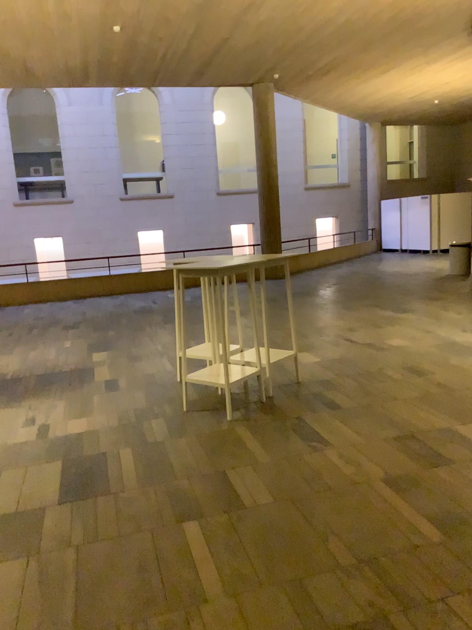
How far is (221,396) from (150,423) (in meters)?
0.67

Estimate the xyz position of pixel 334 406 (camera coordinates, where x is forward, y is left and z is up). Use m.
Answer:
(4.08, -0.78, -0.77)

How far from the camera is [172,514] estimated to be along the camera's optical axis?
2.71 meters

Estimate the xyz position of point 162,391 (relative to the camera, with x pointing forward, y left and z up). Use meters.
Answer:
(4.72, 0.66, -0.75)

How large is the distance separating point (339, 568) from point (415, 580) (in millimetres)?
304

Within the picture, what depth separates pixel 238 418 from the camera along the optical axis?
397cm

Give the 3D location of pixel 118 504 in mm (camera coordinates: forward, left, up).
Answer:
(2848, 639, -1072)

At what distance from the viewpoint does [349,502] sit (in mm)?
2707

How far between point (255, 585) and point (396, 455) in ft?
4.63

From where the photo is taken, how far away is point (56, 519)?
2.74 metres

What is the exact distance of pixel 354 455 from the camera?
3234 millimetres

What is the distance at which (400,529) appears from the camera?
8.00 feet

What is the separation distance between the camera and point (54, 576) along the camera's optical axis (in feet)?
7.48

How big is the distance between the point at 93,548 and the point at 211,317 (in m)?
2.24

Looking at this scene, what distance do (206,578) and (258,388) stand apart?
2.34 meters

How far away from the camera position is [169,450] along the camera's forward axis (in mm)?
3496

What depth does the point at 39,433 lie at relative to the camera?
3.97 meters
